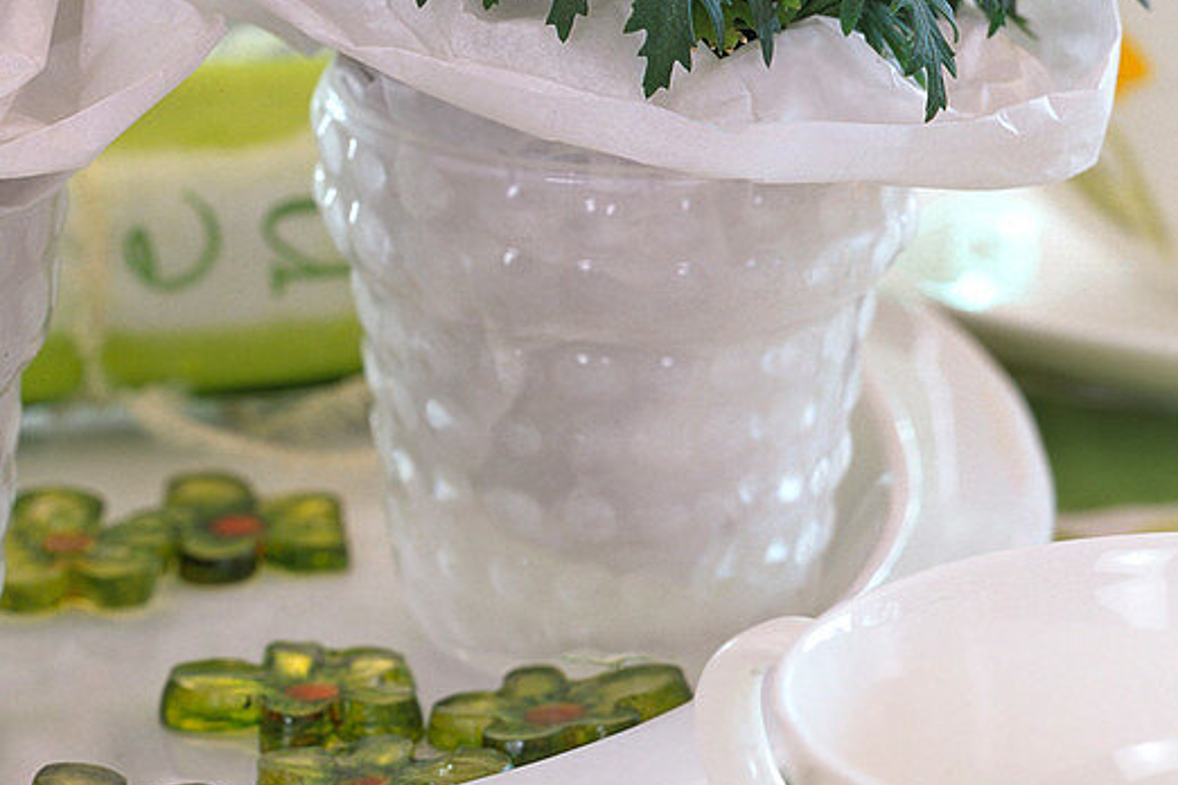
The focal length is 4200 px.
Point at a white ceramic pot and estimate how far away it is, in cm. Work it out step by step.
Position in the image: (594, 377)
Endpoints: (326, 75), (797, 605)
Apparent size = √((797 - 326)² + (605 - 75)²) = 709 px
True size ≈ 9.9 cm
Distance = focal length × true size / apparent size = 4200 × 9.9 / 709 = 58.6 cm
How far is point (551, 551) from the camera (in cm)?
59.1
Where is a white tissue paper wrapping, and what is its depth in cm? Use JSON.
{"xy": [599, 64], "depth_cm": 54.6}
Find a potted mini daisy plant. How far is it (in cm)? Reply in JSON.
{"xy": [637, 30], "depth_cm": 54.3}
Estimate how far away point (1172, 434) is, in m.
0.671
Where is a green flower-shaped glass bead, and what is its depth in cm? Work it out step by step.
Position in the image: (556, 709)
Endpoints: (427, 731), (687, 684)
Apparent size = √((687 - 427)² + (731 - 684)²) = 264 px
True size ≈ 3.5 cm
Distance = focal length × true size / apparent size = 4200 × 3.5 / 264 = 55.7 cm
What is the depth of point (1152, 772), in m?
0.484
